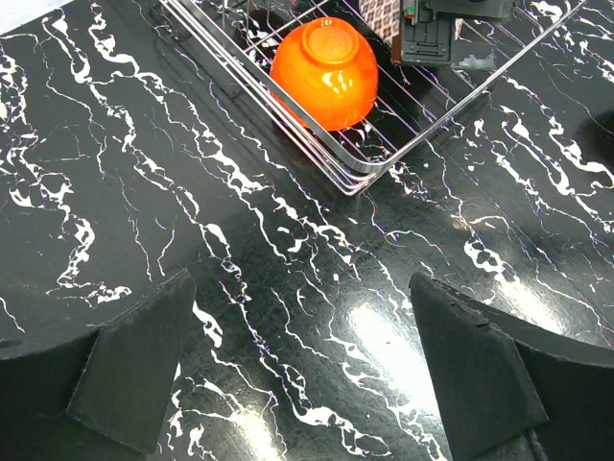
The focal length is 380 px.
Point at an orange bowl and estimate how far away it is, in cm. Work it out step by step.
Position in the image: (324, 64)
Opposite edges: (291, 31), (370, 108)
Span in pixels = sqrt((370 - 291)^2 + (108 - 31)^2) = 110 px
Physical span ≈ 10.2 cm
Depth = focal length * physical span / span in pixels = 380 * 10.2 / 110 = 35.2 cm
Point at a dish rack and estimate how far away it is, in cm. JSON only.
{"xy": [420, 103], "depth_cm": 41.8}
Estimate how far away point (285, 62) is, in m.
0.337
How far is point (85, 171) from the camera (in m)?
0.374
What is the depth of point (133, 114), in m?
0.396
